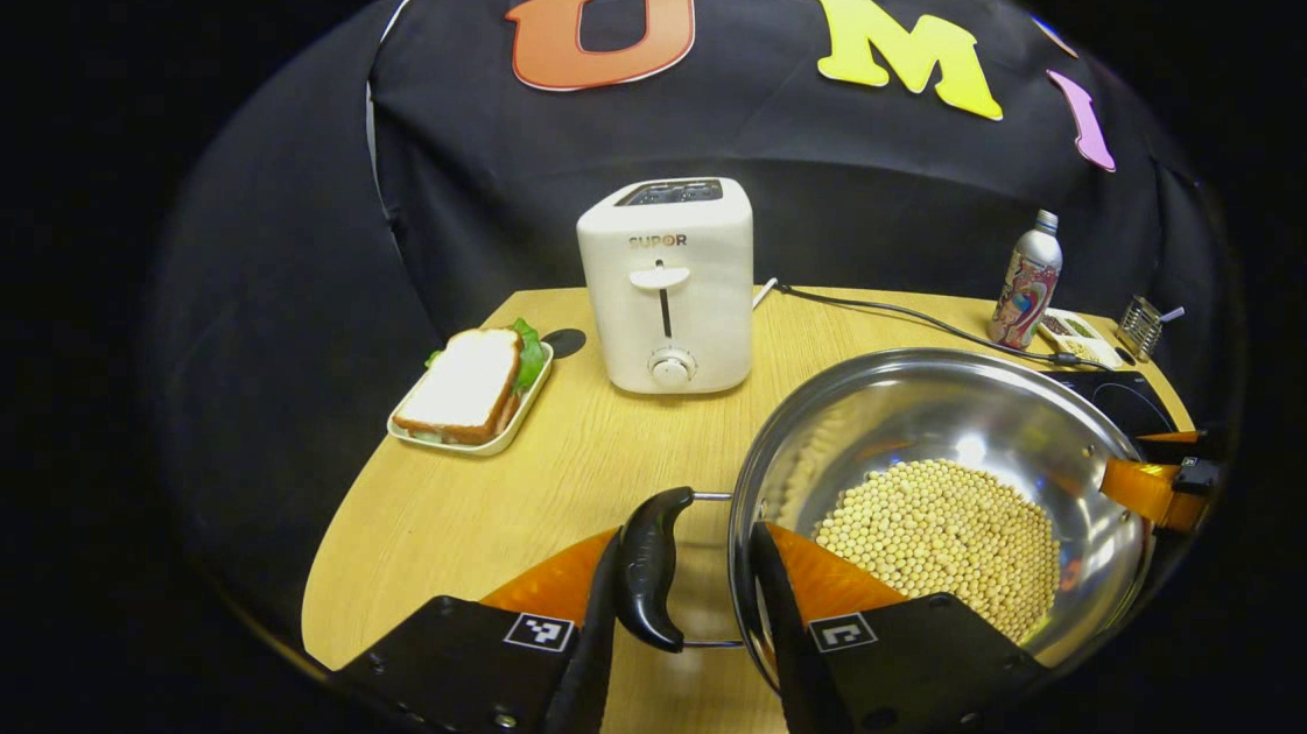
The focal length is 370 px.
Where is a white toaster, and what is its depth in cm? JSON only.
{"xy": [666, 231], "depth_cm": 20.3}
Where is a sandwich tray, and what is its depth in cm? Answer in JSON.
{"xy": [500, 440], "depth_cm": 23.5}
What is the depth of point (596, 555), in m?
0.115
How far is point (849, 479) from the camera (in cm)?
20.0
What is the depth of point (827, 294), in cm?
43.0
